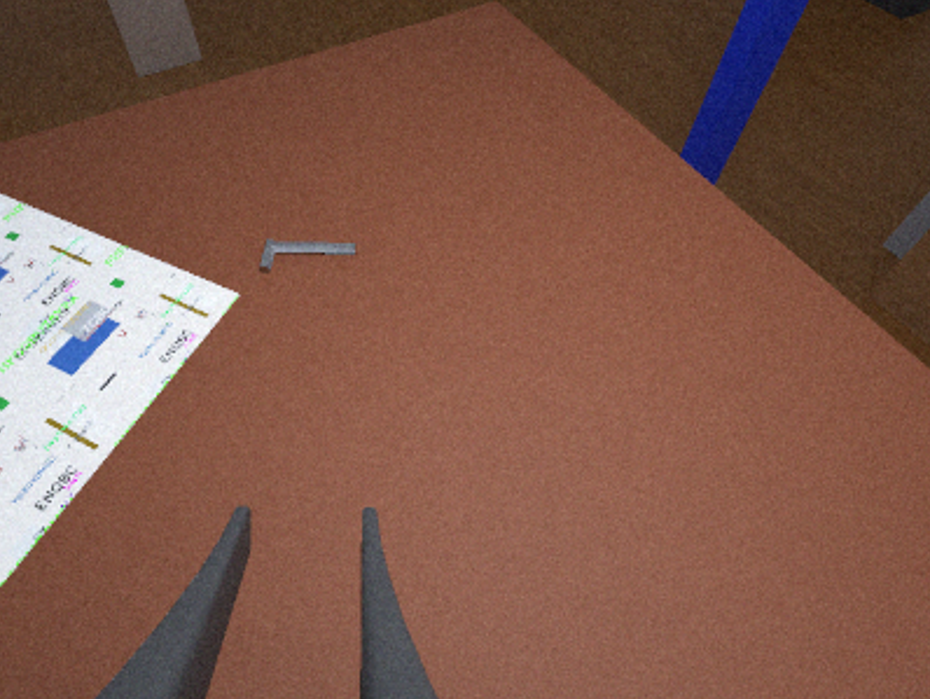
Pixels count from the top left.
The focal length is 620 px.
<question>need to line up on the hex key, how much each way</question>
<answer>left by 32 millimeters; up by 27 millimeters</answer>
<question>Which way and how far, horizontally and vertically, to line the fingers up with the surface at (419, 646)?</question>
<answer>right by 37 millimeters; down by 143 millimeters</answer>
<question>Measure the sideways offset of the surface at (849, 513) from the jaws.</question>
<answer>right by 259 millimeters</answer>
